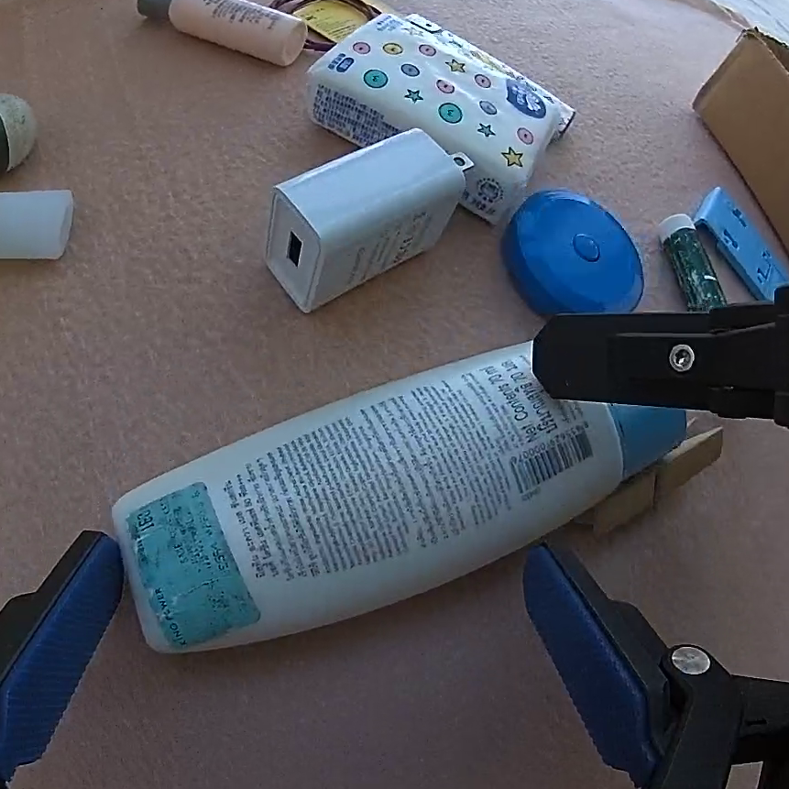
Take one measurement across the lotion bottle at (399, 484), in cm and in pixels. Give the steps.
Real size ~ 4.7 cm
Edges: (365, 391), (437, 586)
Size in the image = sqrt((437 - 365)**2 + (586 - 391)**2) = 208 px
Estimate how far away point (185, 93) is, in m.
0.183
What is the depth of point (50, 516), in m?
0.122
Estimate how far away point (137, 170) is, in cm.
16.5
